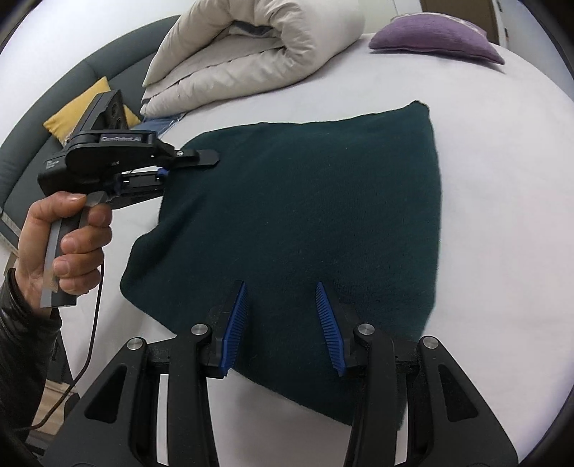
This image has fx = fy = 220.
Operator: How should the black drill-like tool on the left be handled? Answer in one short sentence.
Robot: Hold it firmly by its handle and keep its tip from snagging on anything.
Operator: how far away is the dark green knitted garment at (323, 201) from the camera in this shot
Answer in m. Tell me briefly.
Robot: About 0.165 m.
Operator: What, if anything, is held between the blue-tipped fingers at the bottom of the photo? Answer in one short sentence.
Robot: They are apart over the dark garment and do not appear to be gripping anything.
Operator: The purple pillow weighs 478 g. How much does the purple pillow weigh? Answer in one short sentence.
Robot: The purple pillow weighs 478 g.
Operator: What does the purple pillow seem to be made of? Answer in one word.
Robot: Fabric
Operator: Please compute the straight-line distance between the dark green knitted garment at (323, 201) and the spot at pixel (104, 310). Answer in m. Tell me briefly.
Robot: Best guess: 0.320 m.
